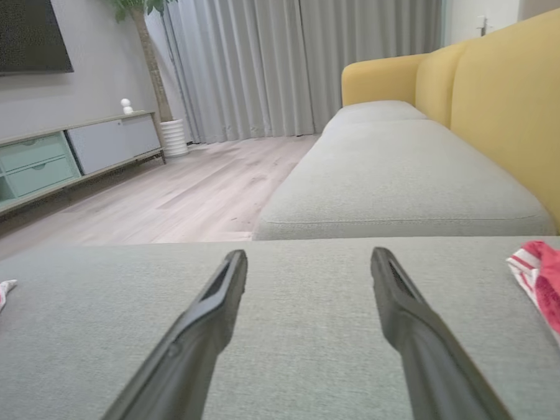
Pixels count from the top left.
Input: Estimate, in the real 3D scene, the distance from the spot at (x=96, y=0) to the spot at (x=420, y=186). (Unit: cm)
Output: Around 344.8cm
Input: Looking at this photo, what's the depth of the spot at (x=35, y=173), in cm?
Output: Around 196.1cm
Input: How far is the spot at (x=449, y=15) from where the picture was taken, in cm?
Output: Around 260.9cm
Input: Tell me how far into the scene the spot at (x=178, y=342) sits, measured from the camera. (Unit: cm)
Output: Around 6.9cm
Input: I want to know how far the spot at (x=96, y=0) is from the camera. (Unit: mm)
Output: Around 2866mm
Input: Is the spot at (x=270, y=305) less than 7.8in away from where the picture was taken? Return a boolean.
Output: False
